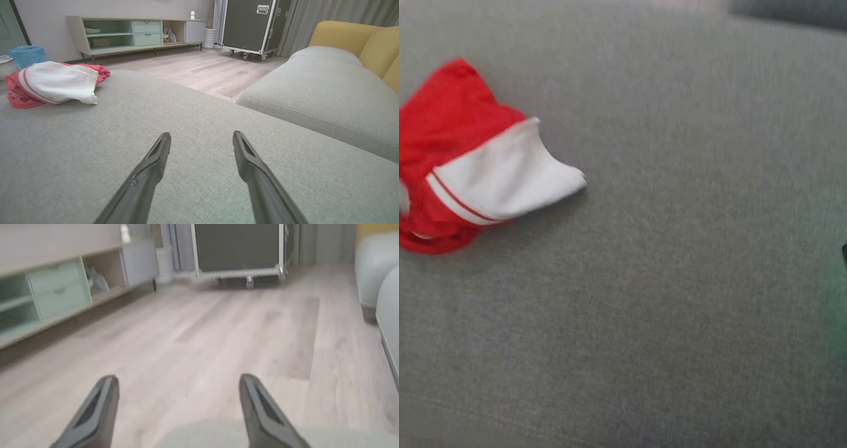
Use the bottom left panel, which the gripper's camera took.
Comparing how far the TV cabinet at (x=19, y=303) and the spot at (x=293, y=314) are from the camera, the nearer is the TV cabinet at (x=19, y=303).
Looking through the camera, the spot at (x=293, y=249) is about 10 feet away.
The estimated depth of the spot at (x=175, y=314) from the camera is 7 feet.
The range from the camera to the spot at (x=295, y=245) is 11 feet.
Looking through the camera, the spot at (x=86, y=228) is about 8 feet away.
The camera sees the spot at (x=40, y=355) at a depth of 6 feet.
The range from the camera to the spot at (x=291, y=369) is 4 feet.
